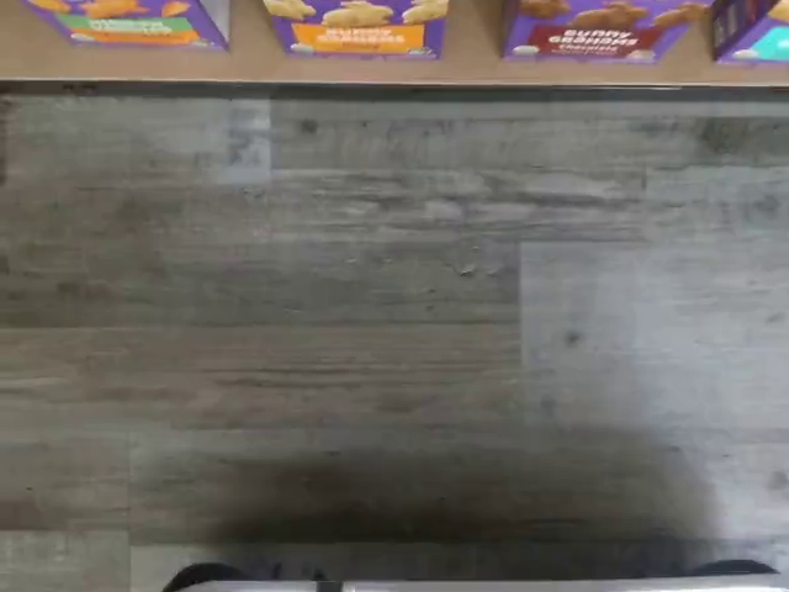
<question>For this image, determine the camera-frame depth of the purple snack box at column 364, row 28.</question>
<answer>0.595 metres.</answer>
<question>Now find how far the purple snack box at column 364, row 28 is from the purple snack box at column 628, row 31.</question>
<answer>0.210 metres.</answer>
